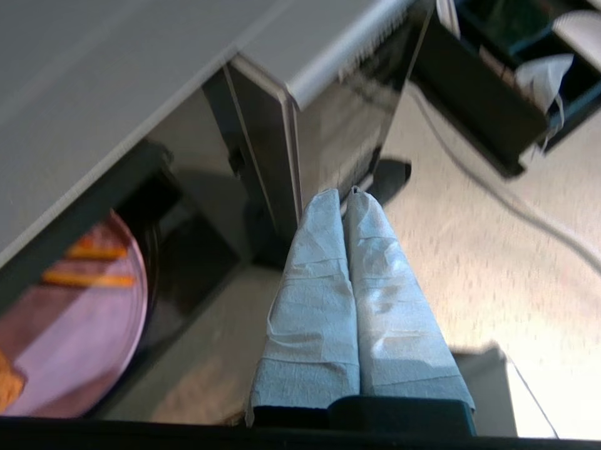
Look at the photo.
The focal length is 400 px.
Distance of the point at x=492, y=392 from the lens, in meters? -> About 0.355 m
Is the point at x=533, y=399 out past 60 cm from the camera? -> No
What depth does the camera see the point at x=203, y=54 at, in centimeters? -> About 12.8 cm
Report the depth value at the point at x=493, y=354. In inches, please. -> About 14.4 in
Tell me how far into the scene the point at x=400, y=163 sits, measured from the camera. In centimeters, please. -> About 41.1 cm
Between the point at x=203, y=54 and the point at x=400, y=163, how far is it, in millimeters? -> About 313 mm
